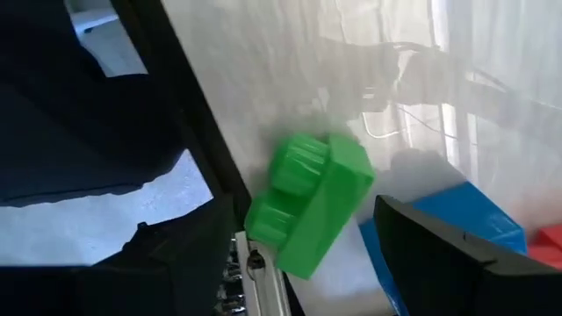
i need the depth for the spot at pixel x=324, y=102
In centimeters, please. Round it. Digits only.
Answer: 13
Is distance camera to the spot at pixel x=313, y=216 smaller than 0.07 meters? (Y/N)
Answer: N
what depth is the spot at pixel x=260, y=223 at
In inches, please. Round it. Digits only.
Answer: 5
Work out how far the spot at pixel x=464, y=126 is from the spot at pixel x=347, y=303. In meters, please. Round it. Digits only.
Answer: 0.14
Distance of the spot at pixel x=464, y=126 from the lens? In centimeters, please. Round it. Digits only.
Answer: 14
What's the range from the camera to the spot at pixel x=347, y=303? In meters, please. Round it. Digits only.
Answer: 0.20
